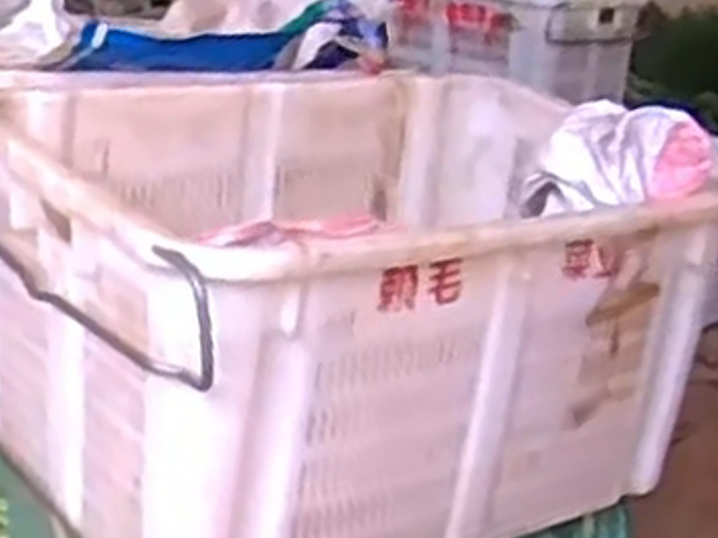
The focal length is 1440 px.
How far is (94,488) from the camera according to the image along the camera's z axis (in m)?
1.262

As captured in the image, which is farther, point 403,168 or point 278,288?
point 403,168

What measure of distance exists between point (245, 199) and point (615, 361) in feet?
1.457

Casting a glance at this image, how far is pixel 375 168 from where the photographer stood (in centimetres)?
164.9

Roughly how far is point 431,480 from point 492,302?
171 millimetres

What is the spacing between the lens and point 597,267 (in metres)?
1.293

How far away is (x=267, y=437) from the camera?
114.1cm

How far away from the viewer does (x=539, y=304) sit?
49.54 inches

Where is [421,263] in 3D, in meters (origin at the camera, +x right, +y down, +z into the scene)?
(0.051, -0.004, 1.159)

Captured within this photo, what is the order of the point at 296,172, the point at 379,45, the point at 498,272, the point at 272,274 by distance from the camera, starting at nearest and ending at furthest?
the point at 272,274
the point at 498,272
the point at 296,172
the point at 379,45

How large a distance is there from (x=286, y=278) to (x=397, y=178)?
60.7 centimetres

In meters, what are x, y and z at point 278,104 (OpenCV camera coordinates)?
(-0.085, -0.175, 1.534)

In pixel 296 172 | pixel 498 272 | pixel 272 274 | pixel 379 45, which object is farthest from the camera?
pixel 379 45

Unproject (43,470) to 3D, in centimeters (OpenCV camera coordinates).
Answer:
(-27.3, 17.4, 132.6)

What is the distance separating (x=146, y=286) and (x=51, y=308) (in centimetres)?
19.8

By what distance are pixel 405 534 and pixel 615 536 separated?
1.055ft

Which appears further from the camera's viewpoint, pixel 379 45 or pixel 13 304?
pixel 379 45

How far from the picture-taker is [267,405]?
1.127m

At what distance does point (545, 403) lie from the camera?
1325 millimetres

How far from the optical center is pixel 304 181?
5.240 feet

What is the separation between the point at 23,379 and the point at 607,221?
0.539 meters

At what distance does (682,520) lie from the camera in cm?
213.0

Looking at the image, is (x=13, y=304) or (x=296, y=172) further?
(x=296, y=172)
